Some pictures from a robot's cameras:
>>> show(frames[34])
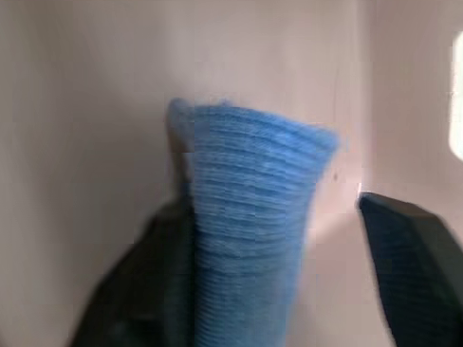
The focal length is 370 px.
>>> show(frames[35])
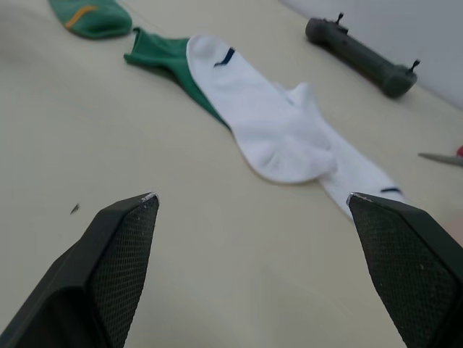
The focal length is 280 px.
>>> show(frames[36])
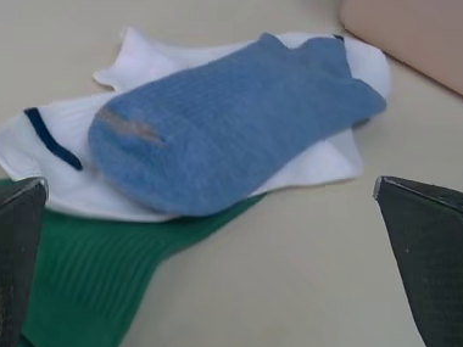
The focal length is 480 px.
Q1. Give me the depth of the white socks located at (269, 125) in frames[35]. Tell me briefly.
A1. I'd estimate 26.7 cm.

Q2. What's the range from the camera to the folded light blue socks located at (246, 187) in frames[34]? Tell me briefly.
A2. Looks like 7.6 cm.

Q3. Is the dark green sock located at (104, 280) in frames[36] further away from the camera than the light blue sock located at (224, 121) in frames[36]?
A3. no

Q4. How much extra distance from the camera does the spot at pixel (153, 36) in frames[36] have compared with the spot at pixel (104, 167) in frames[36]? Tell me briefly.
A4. by 12.8 cm

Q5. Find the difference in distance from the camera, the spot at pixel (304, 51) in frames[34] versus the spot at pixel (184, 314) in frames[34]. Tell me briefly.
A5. It's 9.1 cm deeper.

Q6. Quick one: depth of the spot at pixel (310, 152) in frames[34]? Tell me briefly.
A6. Somewhere near 7.9 cm.

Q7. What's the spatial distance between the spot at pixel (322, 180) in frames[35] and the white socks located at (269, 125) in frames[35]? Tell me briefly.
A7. About 7.1 cm apart.

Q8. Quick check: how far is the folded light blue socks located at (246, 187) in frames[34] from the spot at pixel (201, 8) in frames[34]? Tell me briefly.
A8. roughly 8.0 cm

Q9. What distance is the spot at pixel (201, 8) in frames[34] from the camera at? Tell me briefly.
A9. Around 12.7 cm.

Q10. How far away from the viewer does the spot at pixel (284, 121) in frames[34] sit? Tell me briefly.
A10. I'd estimate 7.5 cm.

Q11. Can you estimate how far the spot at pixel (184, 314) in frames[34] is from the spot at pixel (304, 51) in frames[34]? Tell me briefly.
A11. ~12.8 cm

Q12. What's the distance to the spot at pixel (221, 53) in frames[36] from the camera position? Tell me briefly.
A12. Close to 35.3 cm.

